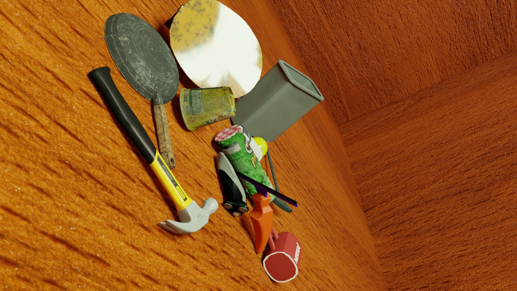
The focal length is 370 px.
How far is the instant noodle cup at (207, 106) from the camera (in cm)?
82.9
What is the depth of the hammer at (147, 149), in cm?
63.5
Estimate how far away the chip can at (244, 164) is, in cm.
95.4
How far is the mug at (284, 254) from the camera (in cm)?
93.7
